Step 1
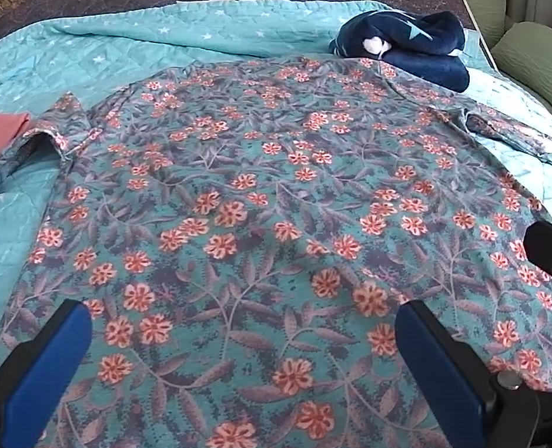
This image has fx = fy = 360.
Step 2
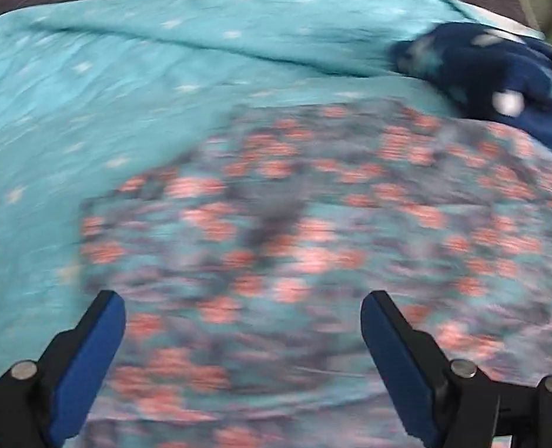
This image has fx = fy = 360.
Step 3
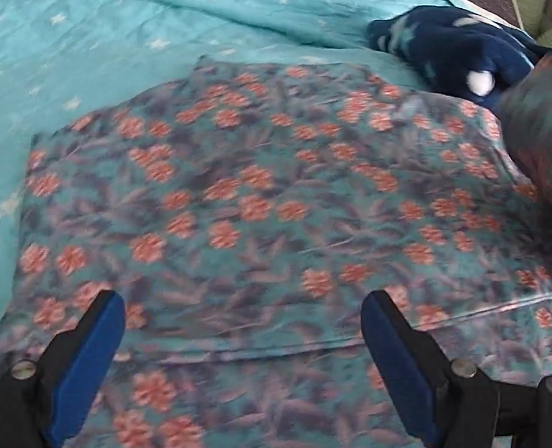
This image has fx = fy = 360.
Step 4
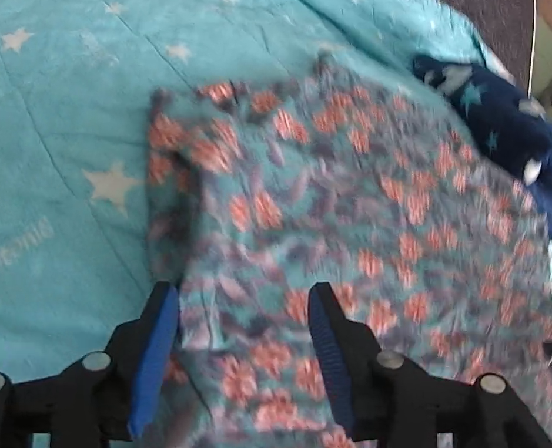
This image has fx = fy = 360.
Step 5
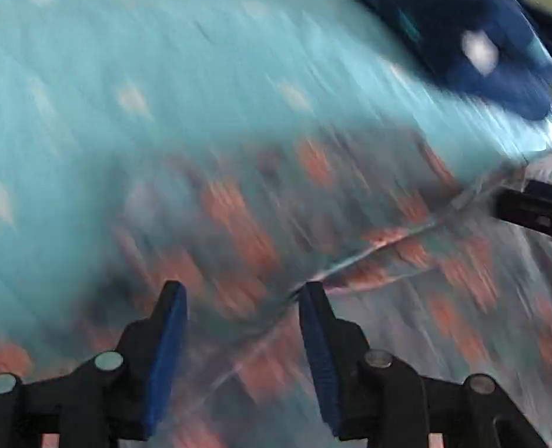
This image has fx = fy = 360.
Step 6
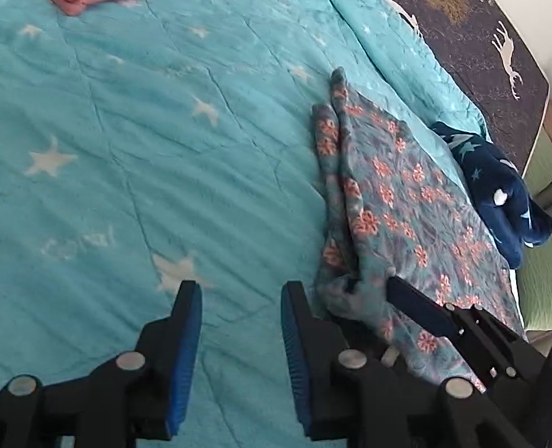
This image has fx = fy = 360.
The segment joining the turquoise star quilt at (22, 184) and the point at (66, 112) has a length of 6cm.
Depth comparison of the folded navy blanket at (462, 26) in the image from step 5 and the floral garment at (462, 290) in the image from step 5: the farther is the folded navy blanket.
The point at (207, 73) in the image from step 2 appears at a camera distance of 52cm.
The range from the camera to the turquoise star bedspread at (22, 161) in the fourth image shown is 15cm.
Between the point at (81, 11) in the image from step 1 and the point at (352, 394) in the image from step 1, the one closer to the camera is the point at (352, 394) in the image from step 1.
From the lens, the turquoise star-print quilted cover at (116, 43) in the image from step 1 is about 74cm away.
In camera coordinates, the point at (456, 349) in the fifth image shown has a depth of 16cm.
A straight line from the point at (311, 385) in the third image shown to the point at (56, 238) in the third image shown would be 16cm long.
